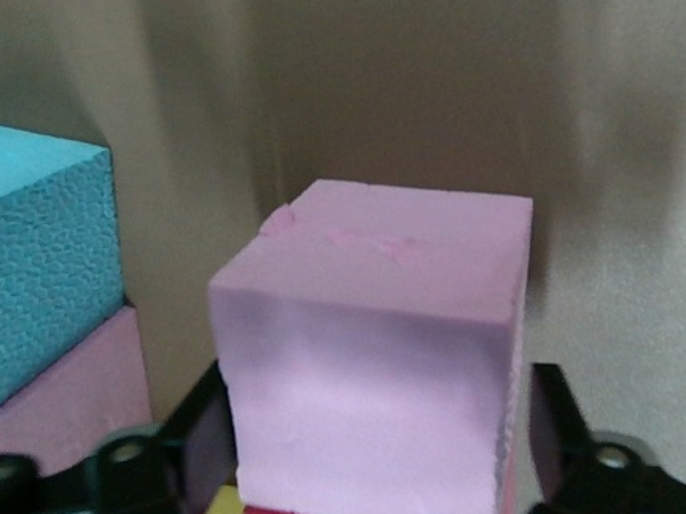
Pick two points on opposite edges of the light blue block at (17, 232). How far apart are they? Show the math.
Physical span ≈ 7.7 cm
Endpoints: (17, 131), (17, 389)
Span in the image = 389 − 131 = 258 px
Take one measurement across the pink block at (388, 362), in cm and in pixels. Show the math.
Physical span ≈ 6.0 cm
Endpoints: (219, 348), (517, 374)
Span in the image = √((517 − 219)² + (374 − 348)²) = 299 px
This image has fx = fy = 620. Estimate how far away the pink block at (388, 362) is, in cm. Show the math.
Distance from the camera = focal length × physical span ÷ span in the image = 620 × 6.0 ÷ 299 = 12.4 cm
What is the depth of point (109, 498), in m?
0.093
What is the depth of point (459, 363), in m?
0.112
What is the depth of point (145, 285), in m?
0.207
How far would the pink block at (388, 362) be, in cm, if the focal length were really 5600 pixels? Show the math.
Distance from the camera = focal length × physical span ÷ span in the image = 5600 × 6.0 ÷ 299 = 112.4 cm
